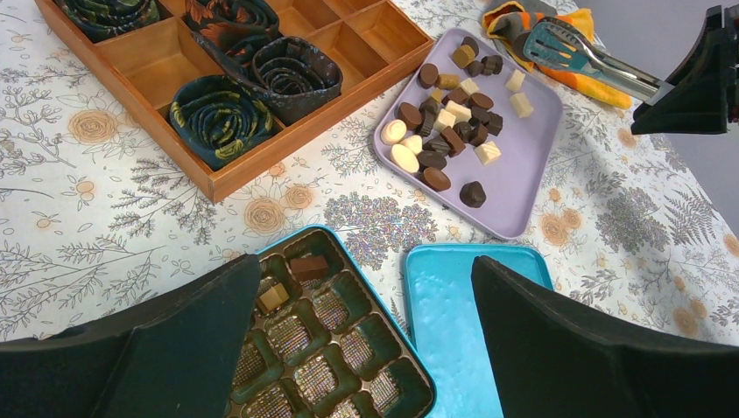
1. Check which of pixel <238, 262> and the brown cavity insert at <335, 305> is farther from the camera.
the brown cavity insert at <335, 305>
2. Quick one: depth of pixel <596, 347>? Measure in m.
0.067 m
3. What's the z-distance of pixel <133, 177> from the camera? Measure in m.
0.348 m
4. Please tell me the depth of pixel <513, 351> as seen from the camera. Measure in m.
0.105 m
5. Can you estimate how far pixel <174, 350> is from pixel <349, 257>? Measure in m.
0.239 m
